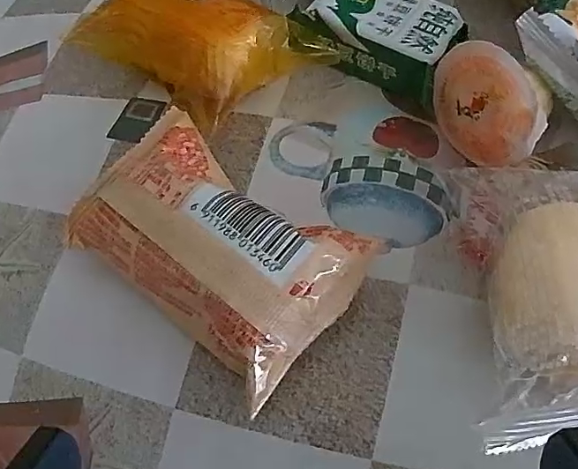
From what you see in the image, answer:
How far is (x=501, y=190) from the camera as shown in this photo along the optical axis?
17.0 centimetres

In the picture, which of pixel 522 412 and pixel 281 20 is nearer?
pixel 522 412

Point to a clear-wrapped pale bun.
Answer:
(566,278)

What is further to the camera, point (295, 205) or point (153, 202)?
point (295, 205)

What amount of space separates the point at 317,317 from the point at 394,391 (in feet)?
0.121

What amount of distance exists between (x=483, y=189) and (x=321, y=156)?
65 millimetres

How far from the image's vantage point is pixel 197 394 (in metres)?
0.173

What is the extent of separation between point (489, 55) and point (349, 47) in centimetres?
6.3

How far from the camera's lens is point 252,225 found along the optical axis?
0.525 ft

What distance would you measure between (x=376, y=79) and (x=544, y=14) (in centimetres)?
8.0

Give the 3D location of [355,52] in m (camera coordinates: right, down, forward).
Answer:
(0.027, -0.077, 0.219)

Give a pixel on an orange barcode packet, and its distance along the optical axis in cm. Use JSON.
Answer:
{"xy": [221, 244], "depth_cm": 15.8}

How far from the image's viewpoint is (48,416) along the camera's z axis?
0.174m

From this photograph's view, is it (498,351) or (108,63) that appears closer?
(498,351)

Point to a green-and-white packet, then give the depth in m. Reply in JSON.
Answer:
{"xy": [382, 36], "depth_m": 0.207}

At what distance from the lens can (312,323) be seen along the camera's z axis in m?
0.160

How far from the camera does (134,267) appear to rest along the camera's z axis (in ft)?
0.572

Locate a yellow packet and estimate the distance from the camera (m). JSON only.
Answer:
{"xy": [186, 46], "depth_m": 0.199}

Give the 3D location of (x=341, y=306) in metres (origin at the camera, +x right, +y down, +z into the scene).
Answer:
(0.016, 0.022, 0.168)

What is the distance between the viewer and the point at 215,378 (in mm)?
175

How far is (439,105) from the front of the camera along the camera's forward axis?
0.206 metres
